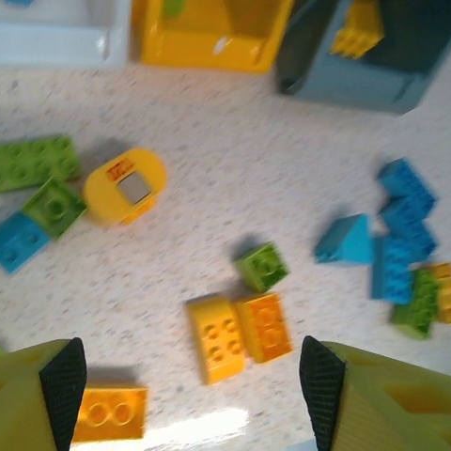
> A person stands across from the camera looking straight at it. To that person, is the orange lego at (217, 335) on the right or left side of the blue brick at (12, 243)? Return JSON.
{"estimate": "left"}
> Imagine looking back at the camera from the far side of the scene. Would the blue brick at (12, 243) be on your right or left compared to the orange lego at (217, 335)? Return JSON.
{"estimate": "right"}
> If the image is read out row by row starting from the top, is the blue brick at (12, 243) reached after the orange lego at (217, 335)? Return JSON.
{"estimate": "no"}
